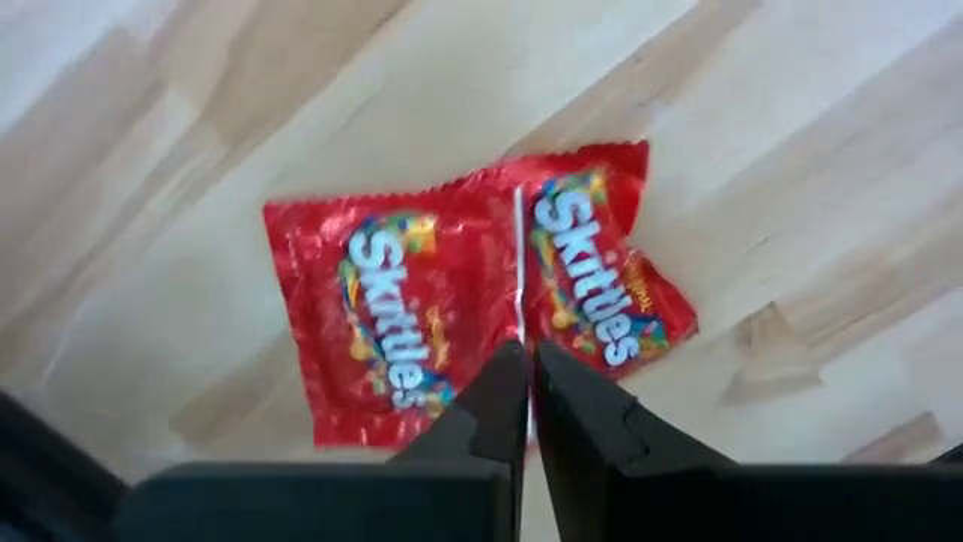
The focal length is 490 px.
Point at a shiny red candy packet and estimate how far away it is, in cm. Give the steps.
Position in the image: (396, 262)
Opposite edges: (292, 328), (519, 305)
Size in pixels = √((519 − 292)² + (328 − 305)²) = 228 px
Real size ≈ 6.8 cm
Depth = focal length × real size ÷ size in pixels = 490 × 6.8 ÷ 228 = 14.6 cm
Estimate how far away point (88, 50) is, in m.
0.12
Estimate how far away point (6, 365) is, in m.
0.15
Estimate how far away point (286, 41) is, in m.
0.13
